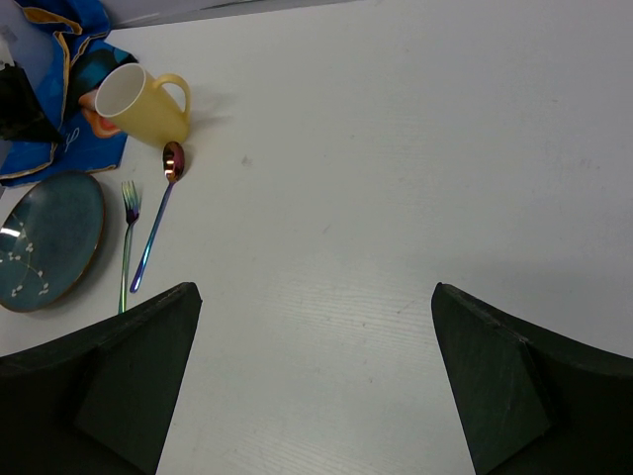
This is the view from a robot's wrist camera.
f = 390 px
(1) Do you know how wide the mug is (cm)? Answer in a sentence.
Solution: The real-world width of the mug is close to 8.2 cm.
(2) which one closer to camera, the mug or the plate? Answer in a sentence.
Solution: Looking at the mug and the plate, the camera sits closer to the mug.
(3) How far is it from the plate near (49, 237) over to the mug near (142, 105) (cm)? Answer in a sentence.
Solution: The straight-line distance between the plate and the mug is 26.6 cm.
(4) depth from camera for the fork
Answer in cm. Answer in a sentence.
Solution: Measured from the camera, the fork is 52.1 cm away.
